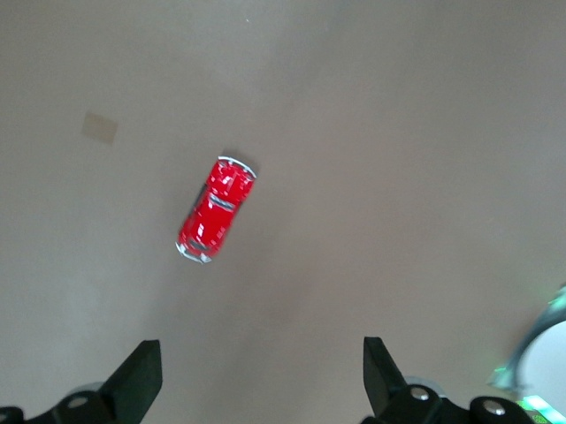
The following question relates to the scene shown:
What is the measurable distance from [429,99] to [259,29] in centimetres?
20.0

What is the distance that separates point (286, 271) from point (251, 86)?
0.693ft

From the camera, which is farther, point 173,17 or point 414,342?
point 414,342

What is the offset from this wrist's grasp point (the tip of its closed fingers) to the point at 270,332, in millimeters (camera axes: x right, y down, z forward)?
(-9, 84, 265)

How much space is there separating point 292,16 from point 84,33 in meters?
0.191

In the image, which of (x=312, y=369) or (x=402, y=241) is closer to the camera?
(x=402, y=241)

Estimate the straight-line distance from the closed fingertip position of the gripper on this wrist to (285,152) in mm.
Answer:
243

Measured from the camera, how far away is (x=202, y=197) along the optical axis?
0.352 meters

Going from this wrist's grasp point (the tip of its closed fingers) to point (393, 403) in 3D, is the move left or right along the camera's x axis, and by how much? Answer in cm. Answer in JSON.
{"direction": "right", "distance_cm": 4.3}

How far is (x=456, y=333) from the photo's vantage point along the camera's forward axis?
1.608 feet

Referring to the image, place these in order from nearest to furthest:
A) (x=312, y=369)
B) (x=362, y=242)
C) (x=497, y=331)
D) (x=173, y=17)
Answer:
(x=173, y=17) → (x=362, y=242) → (x=312, y=369) → (x=497, y=331)

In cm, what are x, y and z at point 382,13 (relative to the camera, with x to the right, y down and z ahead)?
(9.9, -20.7, 34.7)

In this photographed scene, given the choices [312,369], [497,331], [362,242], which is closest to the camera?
[362,242]

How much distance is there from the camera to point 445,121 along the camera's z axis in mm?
393

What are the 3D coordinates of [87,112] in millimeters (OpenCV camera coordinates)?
(-188, -98, 322)

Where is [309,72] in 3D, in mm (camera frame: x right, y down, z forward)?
(25, -147, 350)

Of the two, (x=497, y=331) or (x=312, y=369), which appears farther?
(x=497, y=331)

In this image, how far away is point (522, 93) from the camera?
40.1cm

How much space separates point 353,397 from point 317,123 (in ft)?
1.256

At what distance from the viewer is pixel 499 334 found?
50.9 centimetres

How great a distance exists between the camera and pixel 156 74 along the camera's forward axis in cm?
32.4

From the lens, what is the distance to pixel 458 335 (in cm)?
49.2

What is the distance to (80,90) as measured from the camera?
0.316m

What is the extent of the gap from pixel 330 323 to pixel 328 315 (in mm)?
13

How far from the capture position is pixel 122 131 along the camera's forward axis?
33.3 centimetres

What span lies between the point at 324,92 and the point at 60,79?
251mm

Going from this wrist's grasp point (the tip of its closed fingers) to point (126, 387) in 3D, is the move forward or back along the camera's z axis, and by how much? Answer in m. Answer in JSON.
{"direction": "back", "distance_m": 0.046}
